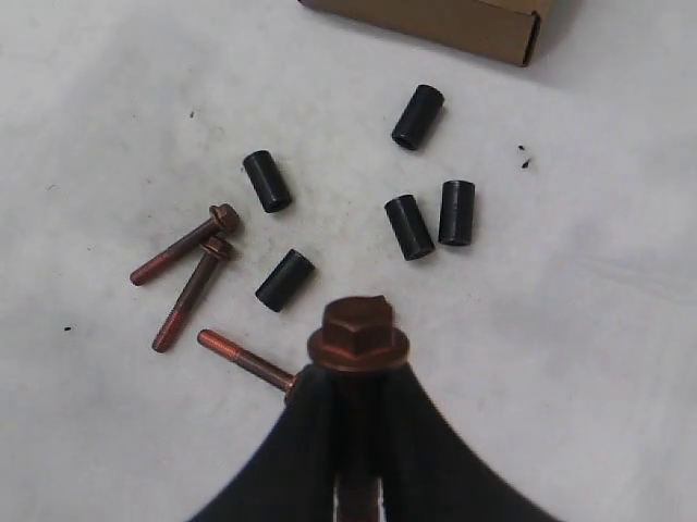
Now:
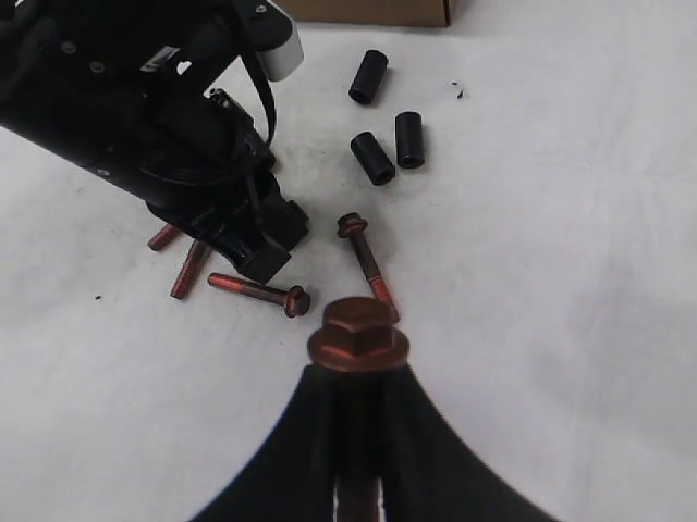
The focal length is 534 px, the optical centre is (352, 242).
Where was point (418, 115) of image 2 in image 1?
[472, 185]
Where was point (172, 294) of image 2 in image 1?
[154, 346]
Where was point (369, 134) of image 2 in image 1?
[410, 197]
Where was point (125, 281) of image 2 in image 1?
[101, 314]
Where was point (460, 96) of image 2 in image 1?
[525, 165]
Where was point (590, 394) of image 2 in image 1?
out of view
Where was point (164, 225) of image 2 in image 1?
[154, 257]
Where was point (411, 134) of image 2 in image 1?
[460, 210]
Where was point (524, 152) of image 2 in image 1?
[591, 256]
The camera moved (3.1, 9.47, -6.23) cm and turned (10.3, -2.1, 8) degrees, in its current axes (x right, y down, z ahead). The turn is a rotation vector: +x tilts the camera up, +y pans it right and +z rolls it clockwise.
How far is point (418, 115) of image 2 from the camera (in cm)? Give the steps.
Match in image 1: (472, 185)
Lens distortion: small
Without the rotation = (472, 185) rotated by (-10.3, 2.1, -8) degrees = (490, 263)
Disparity in y = 263 - 115 = 148 px
Pixels from centre = 263 - 242 = 21 px
Depth = (focal length * move down - pixels from centre * move ahead) / disparity = (534 * 9.47 - 21 * (-6.23)) / 148 = (5056.98 - (-130.83)) / 148 = 5187.81 / 148 = 35.1 cm
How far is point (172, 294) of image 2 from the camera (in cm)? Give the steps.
Match in image 1: (154, 346)
Lens distortion: small
Without the rotation = (154, 346) rotated by (-10.3, 2.1, -8) degrees = (189, 475)
Disparity in y = 475 - 294 = 181 px
Pixels from centre = 475 - 242 = 233 px
Depth = (focal length * move down - pixels from centre * move ahead) / disparity = (534 * 9.47 - 233 * (-6.23)) / 181 = (5056.98 - (-1451.59)) / 181 = 6508.57 / 181 = 36.0 cm
